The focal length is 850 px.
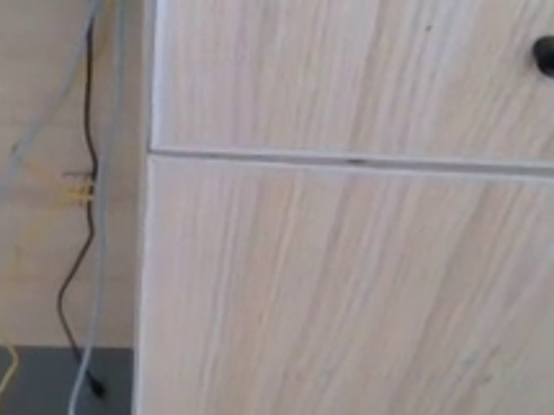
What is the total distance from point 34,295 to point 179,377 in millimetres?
721

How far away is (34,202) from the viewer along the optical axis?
105.7 centimetres

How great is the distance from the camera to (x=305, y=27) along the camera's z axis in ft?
1.125

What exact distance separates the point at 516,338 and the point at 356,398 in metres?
0.101

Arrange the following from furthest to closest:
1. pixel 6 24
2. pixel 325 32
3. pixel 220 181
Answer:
pixel 6 24, pixel 220 181, pixel 325 32

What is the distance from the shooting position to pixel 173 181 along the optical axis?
0.393 metres

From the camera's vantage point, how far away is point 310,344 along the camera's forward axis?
0.489m

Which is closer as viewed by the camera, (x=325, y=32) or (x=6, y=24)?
(x=325, y=32)

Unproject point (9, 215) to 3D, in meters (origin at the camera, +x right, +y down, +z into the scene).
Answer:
(-0.331, 0.013, 1.070)

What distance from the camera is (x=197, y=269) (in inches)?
17.20

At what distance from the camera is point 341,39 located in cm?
34.8

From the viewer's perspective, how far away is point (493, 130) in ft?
1.275

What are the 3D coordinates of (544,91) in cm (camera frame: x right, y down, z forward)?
(11.1, -4.7, 37.5)

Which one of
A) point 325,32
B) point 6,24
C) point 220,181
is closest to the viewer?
point 325,32

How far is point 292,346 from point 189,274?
8.6cm

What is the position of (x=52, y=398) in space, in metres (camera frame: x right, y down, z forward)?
(-0.310, 0.270, 1.190)

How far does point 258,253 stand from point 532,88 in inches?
5.79

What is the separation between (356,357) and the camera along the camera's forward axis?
501 mm

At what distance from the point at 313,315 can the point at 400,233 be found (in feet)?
0.242

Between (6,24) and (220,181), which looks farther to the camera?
(6,24)

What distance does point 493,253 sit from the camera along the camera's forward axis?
44.6cm

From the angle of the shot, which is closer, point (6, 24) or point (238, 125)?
point (238, 125)

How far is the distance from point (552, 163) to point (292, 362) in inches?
7.28
